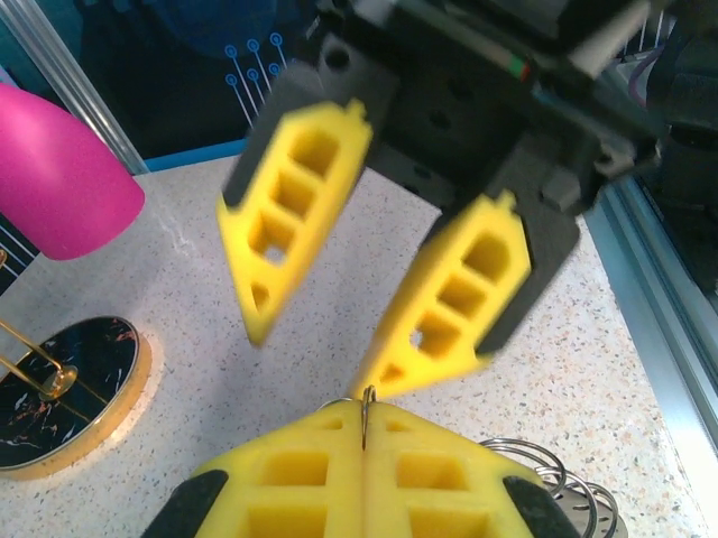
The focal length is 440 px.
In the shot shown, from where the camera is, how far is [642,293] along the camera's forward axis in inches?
12.88

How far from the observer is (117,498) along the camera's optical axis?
316 mm

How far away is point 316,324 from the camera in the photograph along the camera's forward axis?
386mm

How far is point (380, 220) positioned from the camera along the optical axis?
0.469m

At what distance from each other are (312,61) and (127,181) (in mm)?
246

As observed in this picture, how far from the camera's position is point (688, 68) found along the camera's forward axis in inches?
11.22

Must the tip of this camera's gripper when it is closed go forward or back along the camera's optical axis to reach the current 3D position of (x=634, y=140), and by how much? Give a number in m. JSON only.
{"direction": "forward", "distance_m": 0.018}

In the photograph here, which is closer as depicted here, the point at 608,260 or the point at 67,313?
the point at 608,260

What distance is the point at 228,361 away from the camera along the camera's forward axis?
15.06 inches

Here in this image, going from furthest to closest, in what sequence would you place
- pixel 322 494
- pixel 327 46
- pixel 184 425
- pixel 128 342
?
pixel 128 342 → pixel 184 425 → pixel 327 46 → pixel 322 494

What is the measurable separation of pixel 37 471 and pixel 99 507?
7.0 cm

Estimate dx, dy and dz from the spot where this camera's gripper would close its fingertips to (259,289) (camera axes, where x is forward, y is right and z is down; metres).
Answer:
(0.016, -0.026, -0.029)

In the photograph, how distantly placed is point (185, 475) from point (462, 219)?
305 mm

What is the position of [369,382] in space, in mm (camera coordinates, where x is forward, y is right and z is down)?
(108, 3, 28)

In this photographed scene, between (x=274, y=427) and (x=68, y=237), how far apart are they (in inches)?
7.65

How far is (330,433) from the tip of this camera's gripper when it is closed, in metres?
0.018

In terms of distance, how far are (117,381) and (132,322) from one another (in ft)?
0.321

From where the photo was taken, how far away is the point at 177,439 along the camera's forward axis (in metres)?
0.339

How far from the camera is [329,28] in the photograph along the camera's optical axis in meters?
0.122

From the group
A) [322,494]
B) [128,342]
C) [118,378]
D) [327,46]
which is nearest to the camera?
[322,494]

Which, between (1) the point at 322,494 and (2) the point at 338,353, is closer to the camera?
(1) the point at 322,494

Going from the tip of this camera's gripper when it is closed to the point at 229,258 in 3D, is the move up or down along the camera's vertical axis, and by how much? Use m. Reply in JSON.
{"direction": "up", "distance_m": 0.037}

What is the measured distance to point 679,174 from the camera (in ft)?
1.130

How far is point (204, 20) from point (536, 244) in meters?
0.665

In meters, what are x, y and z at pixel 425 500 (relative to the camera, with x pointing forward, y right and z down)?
(0.060, 0.009, 0.032)

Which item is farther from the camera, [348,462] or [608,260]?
[608,260]

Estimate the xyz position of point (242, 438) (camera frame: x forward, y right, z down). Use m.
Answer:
(0.324, -0.087, 0.127)
